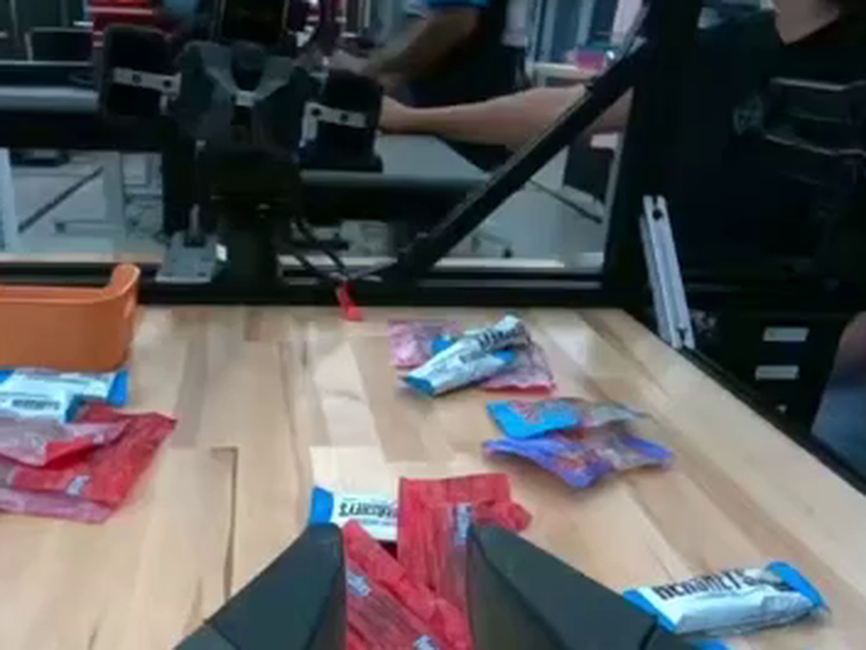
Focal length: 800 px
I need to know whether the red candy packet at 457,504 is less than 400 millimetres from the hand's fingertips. Yes.
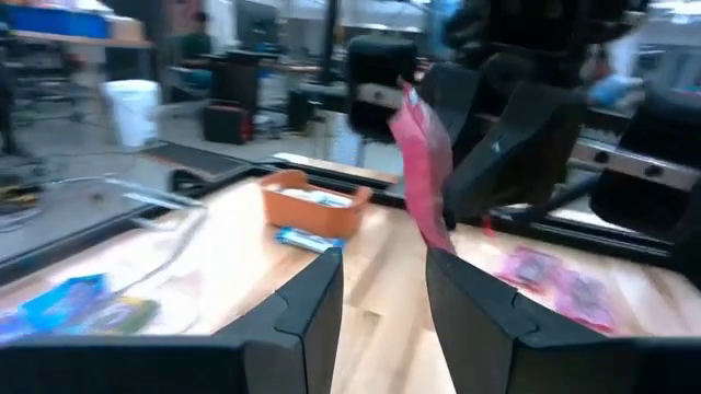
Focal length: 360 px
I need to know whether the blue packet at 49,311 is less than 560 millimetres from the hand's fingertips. Yes.
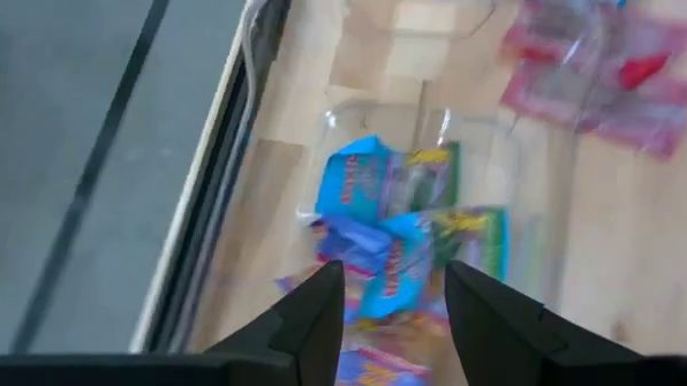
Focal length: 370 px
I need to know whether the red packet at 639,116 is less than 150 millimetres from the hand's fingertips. No.
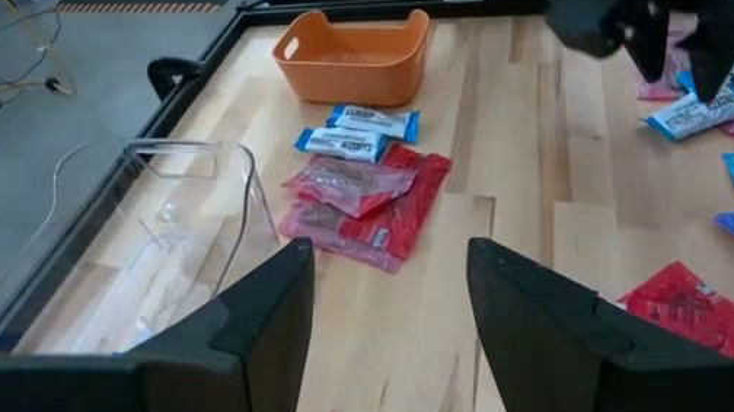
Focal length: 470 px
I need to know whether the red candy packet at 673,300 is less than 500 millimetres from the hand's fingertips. Yes.
